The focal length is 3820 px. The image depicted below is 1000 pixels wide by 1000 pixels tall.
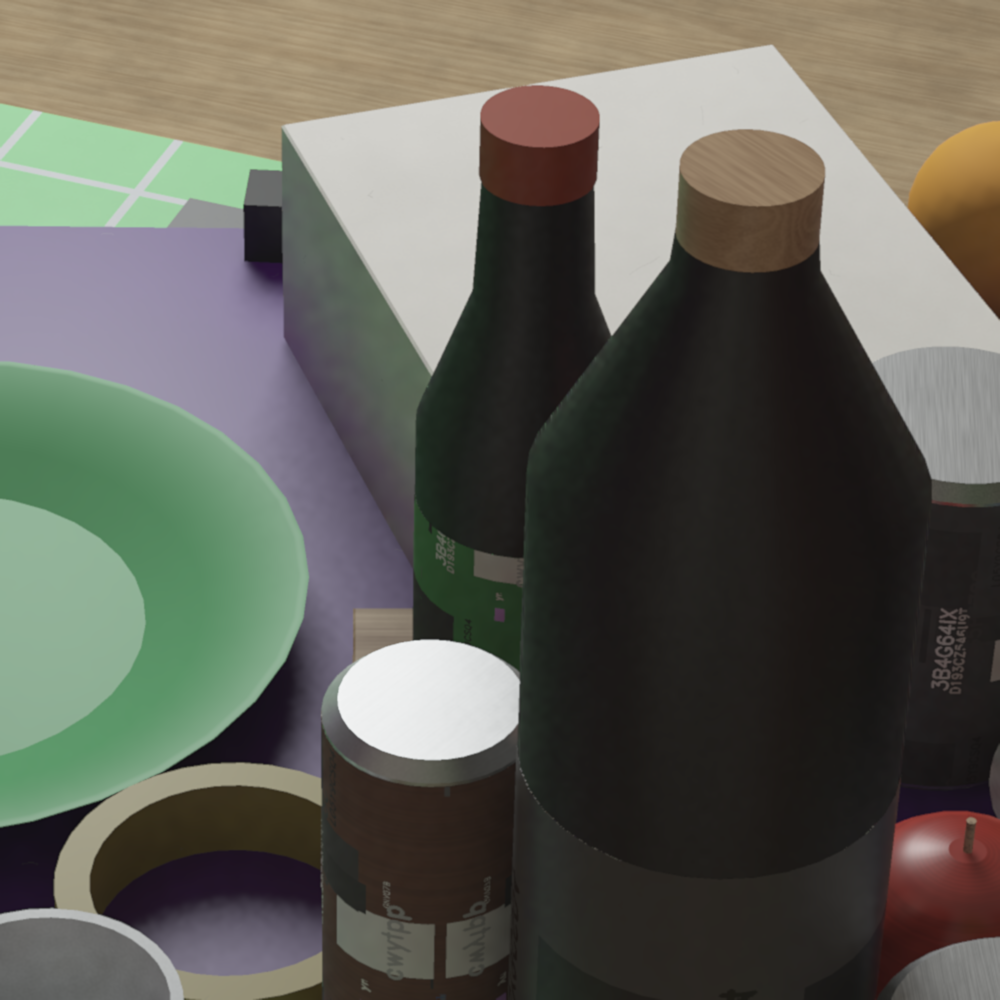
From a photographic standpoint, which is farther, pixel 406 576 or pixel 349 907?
pixel 406 576

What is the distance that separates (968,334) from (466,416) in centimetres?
21.9

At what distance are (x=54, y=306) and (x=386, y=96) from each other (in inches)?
51.53

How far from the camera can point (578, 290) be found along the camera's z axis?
969 mm

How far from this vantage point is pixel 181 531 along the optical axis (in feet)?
3.854

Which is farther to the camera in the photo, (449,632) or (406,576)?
(406,576)

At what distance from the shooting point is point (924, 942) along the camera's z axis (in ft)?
3.194

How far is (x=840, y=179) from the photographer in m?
1.210

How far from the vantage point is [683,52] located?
2.639 metres

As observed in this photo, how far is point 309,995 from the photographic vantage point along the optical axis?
99.9 centimetres

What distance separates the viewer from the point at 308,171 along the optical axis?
3.963 ft

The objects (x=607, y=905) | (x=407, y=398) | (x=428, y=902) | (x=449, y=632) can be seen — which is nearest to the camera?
(x=607, y=905)

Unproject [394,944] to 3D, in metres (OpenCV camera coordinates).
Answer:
(-0.026, 0.109, 0.934)

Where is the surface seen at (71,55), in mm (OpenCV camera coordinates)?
(-293, -304, 2616)

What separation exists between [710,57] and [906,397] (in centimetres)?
23.8

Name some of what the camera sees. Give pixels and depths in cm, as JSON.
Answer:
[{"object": "bottle", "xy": [718, 623], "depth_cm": 79.8}]

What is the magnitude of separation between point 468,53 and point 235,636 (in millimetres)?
1544

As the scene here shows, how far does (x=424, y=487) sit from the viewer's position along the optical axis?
1.005 meters
